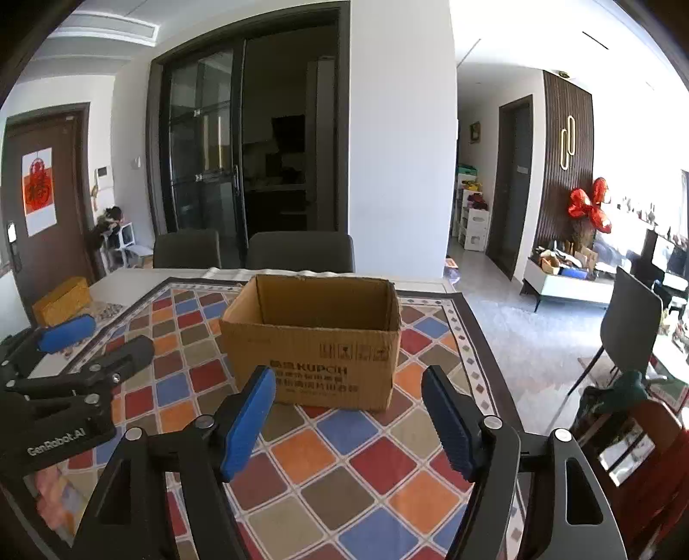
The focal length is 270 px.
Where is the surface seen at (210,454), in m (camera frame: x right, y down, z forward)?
(-0.044, 0.050, 0.065)

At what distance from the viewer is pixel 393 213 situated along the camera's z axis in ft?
4.715

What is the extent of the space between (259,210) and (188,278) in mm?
2801

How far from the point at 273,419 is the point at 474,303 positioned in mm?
2156

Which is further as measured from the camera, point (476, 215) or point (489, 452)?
point (476, 215)

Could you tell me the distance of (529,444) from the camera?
0.065 meters

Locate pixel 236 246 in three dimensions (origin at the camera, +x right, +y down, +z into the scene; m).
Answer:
(-0.809, -0.360, 1.772)

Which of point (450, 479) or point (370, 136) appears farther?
point (370, 136)

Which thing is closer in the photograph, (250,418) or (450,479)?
(250,418)

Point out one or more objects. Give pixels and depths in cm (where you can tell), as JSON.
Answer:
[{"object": "dark chair", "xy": [633, 319]}, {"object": "yellow box", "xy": [60, 302]}, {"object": "open brown cardboard box", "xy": [315, 340], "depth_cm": 30.5}]

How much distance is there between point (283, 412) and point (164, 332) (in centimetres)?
38.5

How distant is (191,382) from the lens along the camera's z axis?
397mm

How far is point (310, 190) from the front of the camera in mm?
1652

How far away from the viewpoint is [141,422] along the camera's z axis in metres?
0.298

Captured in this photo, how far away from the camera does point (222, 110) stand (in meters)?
1.309

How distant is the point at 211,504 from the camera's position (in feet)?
0.150

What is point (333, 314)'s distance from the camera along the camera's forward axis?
45.3 cm

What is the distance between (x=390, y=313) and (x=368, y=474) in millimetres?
246
